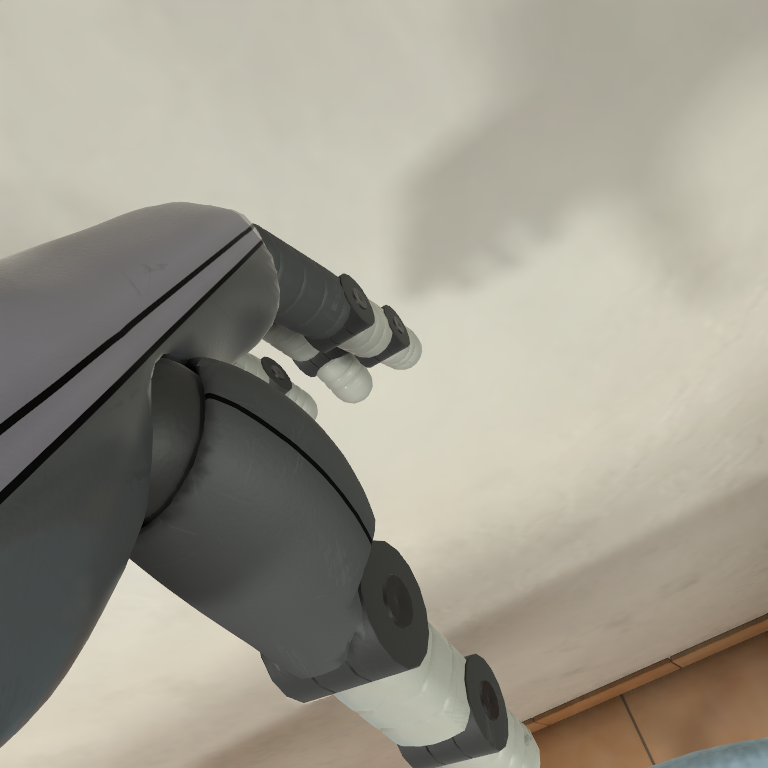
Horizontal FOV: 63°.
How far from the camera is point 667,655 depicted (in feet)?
3.472

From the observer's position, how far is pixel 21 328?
2.38 inches

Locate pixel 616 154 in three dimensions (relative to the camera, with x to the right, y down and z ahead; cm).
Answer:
(11.3, -11.1, 30.5)

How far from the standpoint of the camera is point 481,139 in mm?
281

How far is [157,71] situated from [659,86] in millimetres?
215

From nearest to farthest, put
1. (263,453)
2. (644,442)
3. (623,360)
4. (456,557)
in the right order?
(263,453) < (623,360) < (644,442) < (456,557)

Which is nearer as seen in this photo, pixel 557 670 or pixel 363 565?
pixel 363 565

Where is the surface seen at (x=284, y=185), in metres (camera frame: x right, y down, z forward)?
(-0.043, -0.086, 0.274)

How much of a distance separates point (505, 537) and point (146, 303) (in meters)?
0.542

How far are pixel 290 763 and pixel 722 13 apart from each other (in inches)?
41.71

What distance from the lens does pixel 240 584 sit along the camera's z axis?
0.262 feet

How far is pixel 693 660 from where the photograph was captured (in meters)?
1.093

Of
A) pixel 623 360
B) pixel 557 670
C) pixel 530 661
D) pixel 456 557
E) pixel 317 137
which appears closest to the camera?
pixel 317 137

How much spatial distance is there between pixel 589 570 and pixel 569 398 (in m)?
0.329

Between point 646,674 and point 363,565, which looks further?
point 646,674

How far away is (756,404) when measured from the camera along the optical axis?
51.5 cm

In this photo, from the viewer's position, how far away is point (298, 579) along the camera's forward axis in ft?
0.271

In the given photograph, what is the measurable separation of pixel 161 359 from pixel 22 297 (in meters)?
0.020

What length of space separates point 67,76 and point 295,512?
21.6cm

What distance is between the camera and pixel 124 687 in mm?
613

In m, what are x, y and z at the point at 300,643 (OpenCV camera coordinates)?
(-0.012, 0.036, 0.088)

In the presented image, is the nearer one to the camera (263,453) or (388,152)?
(263,453)

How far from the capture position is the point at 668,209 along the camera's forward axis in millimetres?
338
